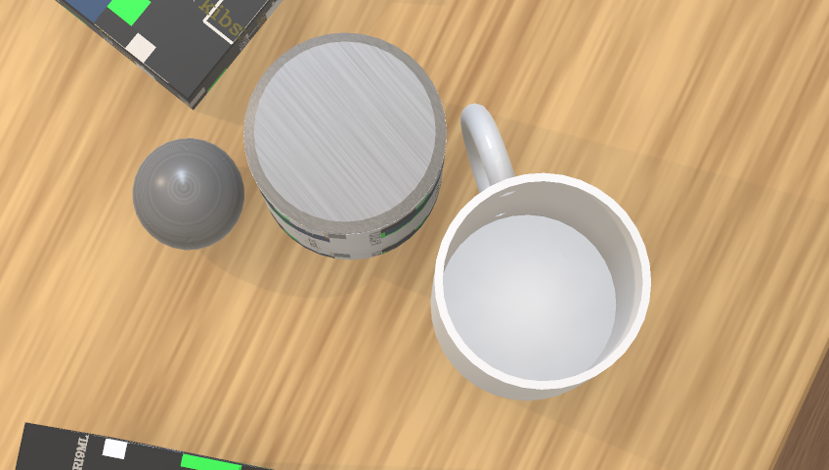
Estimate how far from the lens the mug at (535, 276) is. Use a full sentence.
The mug at (535, 276) sits 39.0 inches from the camera.
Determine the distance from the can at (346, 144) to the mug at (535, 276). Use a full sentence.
The vector from the can at (346, 144) to the mug at (535, 276) has a length of 5.3 inches.
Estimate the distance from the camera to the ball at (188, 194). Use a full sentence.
From the lens, the ball at (188, 194) is about 37.5 inches away.
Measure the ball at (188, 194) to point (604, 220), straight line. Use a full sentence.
The real-world distance between the ball at (188, 194) and point (604, 220) is approximately 6.4 inches.
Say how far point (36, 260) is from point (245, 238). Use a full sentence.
The direct distance between point (36, 260) and point (245, 238) works out to 3.4 inches.
